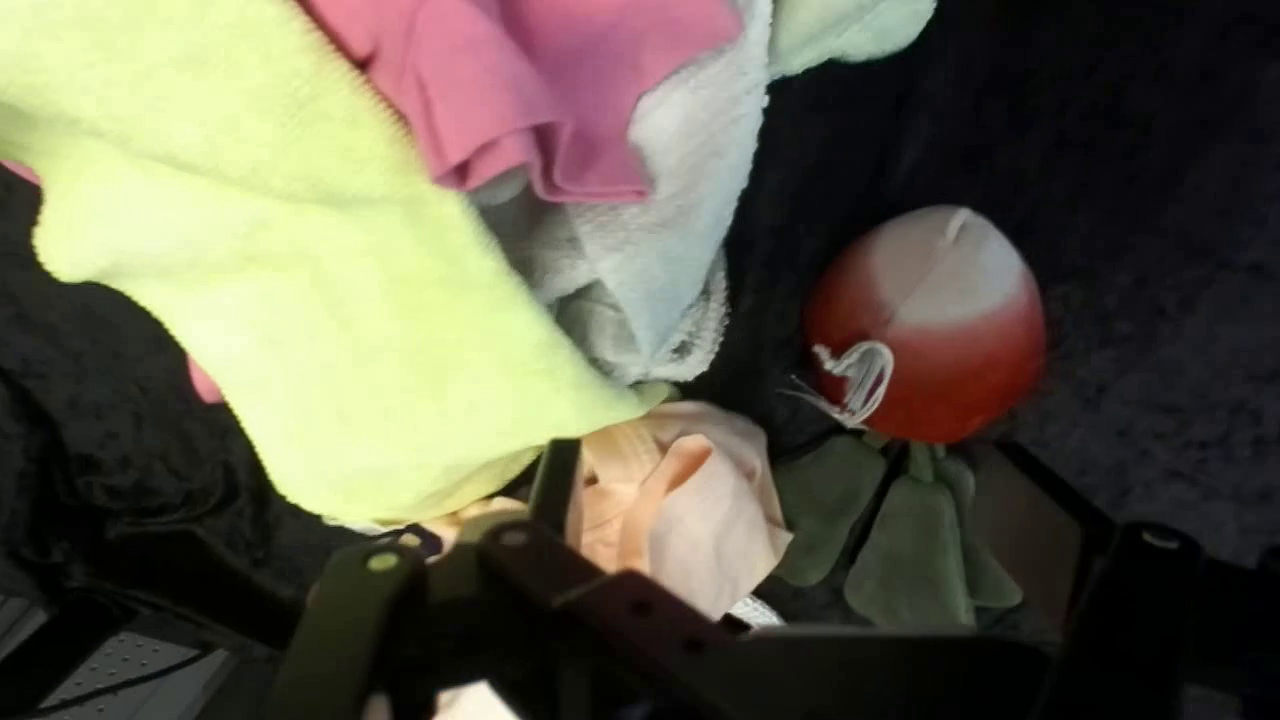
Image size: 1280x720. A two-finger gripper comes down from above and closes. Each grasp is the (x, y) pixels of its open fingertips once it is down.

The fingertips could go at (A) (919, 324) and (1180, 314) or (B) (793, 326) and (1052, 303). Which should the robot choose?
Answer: B

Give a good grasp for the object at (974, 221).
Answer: [[794, 350], [1051, 302]]

